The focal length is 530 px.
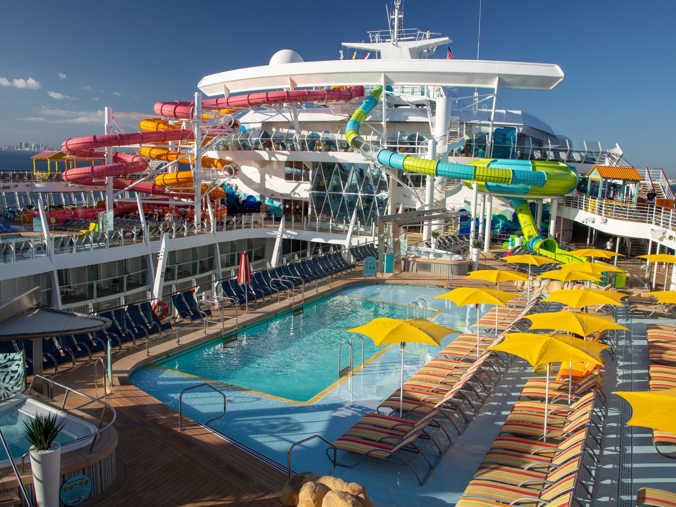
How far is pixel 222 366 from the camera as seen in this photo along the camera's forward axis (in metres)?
10.0

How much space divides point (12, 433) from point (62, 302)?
12346 mm

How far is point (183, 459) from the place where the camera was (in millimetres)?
6201

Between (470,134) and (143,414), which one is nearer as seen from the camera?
(143,414)

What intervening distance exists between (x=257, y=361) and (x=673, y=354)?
7888mm

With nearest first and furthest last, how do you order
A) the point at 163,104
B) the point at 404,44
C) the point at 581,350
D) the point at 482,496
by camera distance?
the point at 482,496 < the point at 581,350 < the point at 163,104 < the point at 404,44

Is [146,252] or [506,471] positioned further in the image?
[146,252]

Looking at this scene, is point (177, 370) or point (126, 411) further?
point (177, 370)

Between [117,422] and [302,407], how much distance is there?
2.71 metres

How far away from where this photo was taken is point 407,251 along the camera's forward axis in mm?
18404

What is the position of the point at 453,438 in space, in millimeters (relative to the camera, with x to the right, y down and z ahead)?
(1627, 2598, 7323)

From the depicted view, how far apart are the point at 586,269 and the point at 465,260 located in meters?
5.36

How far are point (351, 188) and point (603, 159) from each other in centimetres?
1370

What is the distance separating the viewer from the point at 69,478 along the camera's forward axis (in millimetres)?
5165

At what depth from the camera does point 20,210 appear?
25.1 m

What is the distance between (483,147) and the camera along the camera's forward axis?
86.5 feet

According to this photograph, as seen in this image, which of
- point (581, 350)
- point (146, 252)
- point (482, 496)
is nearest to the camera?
point (482, 496)

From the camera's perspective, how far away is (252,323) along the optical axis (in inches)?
488

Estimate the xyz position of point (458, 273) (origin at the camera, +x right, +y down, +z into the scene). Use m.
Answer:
(4.01, 0.67, 17.46)

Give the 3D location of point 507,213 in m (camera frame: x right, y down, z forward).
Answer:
(8.75, -2.06, 27.08)

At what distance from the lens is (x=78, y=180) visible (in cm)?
2195

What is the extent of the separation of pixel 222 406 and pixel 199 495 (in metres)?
2.80

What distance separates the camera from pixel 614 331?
12.3 meters
